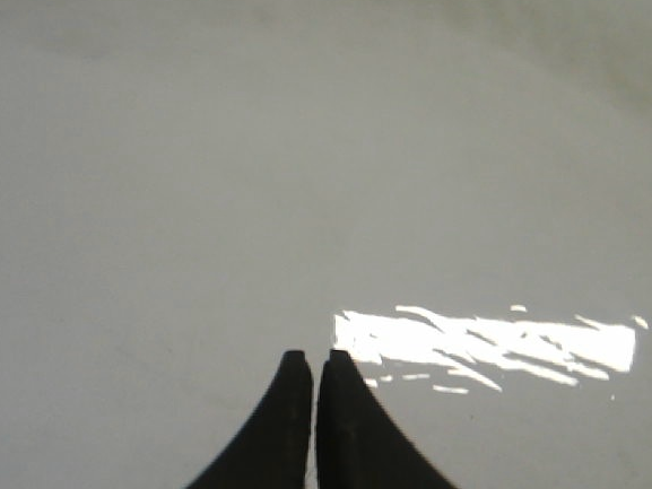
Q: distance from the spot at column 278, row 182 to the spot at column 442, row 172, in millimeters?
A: 90
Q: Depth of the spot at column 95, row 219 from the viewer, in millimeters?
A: 266
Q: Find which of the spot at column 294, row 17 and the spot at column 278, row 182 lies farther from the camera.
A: spot at column 294, row 17
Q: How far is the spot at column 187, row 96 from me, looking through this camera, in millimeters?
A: 315
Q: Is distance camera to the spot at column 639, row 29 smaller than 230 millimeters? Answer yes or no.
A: No
